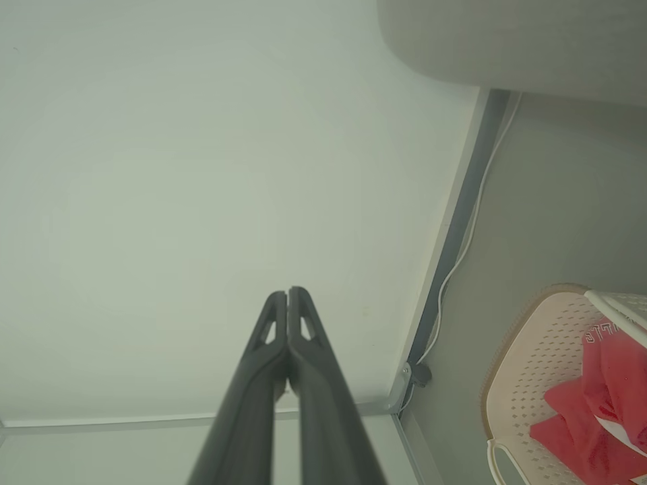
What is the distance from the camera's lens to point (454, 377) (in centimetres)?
72.9

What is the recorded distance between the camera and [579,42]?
0.209 metres

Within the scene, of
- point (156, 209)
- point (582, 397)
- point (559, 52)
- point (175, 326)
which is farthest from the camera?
point (175, 326)

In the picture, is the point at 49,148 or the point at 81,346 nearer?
the point at 49,148

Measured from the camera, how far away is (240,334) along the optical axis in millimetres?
726

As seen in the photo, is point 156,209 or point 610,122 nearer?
point 610,122

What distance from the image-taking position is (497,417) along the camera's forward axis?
455 mm

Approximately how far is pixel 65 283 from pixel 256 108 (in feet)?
1.626

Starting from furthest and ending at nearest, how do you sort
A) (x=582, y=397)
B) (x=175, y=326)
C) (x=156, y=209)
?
(x=175, y=326) → (x=156, y=209) → (x=582, y=397)

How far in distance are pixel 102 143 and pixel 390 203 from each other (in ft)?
1.661

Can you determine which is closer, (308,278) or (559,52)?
(559,52)

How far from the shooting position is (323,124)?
54.7cm

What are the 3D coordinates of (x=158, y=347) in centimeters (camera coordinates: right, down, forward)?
(-36.8, 23.6, 70.2)

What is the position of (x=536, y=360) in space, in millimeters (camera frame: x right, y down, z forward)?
(259, 145, 433)

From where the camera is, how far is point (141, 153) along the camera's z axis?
0.505 meters

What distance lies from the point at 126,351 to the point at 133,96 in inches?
21.21

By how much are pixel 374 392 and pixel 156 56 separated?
89.7 centimetres

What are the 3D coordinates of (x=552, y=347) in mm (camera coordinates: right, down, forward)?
(273, 126, 426)

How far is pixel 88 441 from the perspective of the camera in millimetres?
752

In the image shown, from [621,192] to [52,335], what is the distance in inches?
38.67

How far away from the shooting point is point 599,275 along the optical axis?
0.448 m

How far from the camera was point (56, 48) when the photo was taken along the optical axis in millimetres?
410

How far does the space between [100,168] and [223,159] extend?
0.659 ft
